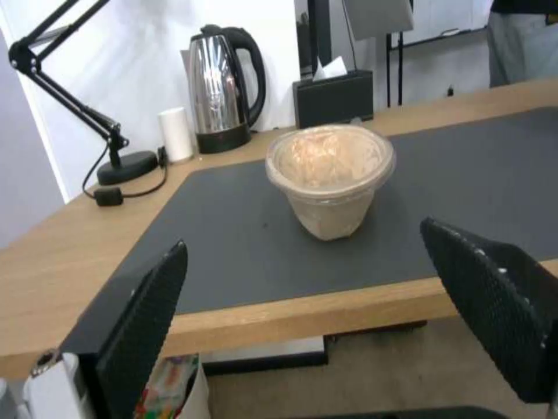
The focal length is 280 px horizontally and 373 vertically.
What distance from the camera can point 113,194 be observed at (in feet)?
1.766

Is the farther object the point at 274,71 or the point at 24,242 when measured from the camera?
the point at 274,71

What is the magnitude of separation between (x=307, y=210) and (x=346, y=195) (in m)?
0.047

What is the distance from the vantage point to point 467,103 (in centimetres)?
71.5

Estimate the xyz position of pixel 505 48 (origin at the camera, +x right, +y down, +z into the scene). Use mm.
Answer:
(873, -475, 1080)

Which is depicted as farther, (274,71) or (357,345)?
(357,345)

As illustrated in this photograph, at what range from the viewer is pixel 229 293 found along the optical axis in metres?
0.279

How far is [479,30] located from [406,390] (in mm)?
2572

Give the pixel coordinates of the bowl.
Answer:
(330, 177)

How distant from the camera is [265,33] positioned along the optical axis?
784 millimetres

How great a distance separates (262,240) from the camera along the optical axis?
35.0cm

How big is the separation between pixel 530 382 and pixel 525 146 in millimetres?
493

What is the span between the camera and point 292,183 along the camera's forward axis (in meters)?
0.288

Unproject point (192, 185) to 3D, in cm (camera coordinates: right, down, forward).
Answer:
(-17.0, -4.1, 56.1)

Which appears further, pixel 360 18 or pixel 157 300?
pixel 360 18

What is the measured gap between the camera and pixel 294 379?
113.3 cm

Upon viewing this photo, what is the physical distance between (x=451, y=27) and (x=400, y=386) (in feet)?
8.071

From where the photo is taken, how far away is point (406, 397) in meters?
1.012
